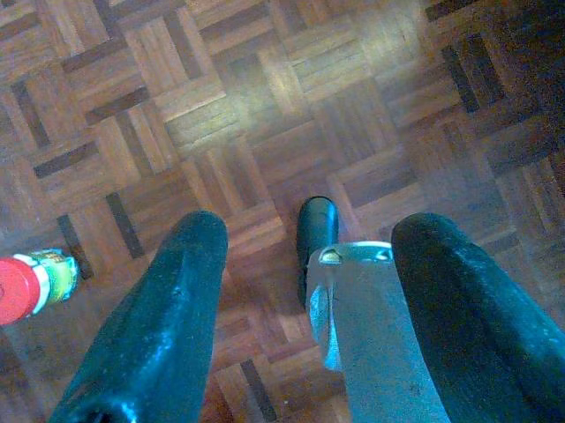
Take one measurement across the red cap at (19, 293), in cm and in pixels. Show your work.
Real span ~ 9.0 cm
Edges: (19, 261), (19, 318)
Span in pixels = 318 - 261 = 57 px
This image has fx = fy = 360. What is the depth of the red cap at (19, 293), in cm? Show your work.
Depth = focal length * real span / span in pixels = 360 * 9.0 / 57 = 56.8 cm
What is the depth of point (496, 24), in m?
0.632
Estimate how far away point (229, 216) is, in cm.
65.7
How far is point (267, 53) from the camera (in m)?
0.640
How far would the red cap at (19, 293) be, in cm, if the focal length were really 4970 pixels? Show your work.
Depth = focal length * real span / span in pixels = 4970 * 9.0 / 57 = 784.7 cm
